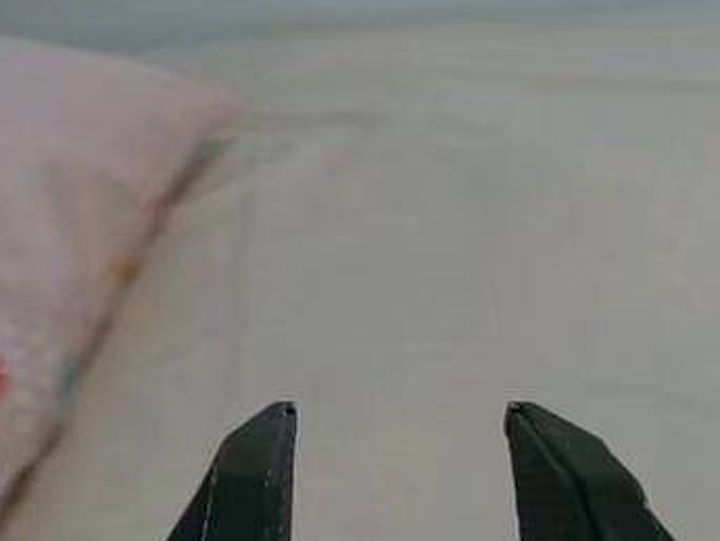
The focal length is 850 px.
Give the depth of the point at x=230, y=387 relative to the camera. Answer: 43.0 centimeters.
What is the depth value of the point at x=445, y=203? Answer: 55.7 centimeters.
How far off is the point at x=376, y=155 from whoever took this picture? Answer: 62.0 centimeters.
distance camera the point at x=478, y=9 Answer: 85.8 centimeters.
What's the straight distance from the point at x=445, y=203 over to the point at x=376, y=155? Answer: 8.6 centimeters.
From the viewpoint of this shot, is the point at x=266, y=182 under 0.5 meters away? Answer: No.
